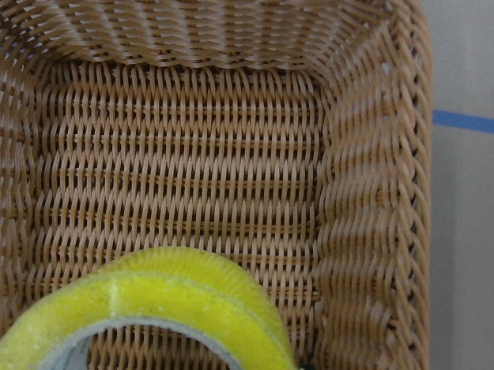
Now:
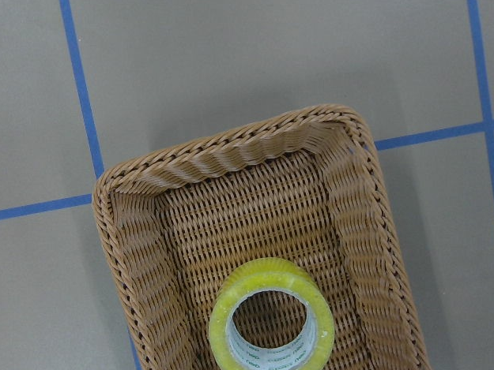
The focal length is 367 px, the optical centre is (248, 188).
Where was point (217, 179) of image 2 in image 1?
[161, 70]
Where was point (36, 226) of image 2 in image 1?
out of view
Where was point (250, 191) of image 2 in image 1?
[205, 106]
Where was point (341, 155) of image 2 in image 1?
[366, 79]
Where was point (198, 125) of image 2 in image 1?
out of view
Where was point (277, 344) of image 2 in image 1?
out of view
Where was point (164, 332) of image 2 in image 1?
out of view
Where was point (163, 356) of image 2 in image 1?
out of view
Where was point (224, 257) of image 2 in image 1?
[123, 195]
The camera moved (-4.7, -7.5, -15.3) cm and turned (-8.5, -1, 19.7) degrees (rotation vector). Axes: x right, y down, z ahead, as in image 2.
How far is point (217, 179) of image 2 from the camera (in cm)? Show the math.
Same point in image 1: (161, 70)
Lens distortion: small
Without the rotation = (161, 70) rotated by (8.5, 1, -19.7) degrees = (117, 46)
Shift in y = 46 - 179 = -133 px
Pixels from centre = 46 - 188 = -142 px
Depth = (focal length * move down - pixels from centre * move ahead) / shift = (367 * (-7.5) - (-142) * (-15.3)) / (-133) = (-2752.5 - 2172.6) / (-133) = -4925.1 / (-133) = 37.0 cm
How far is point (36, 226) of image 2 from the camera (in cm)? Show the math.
Same point in image 1: out of view, so can't triangulate
Depth ~ 38.7 cm
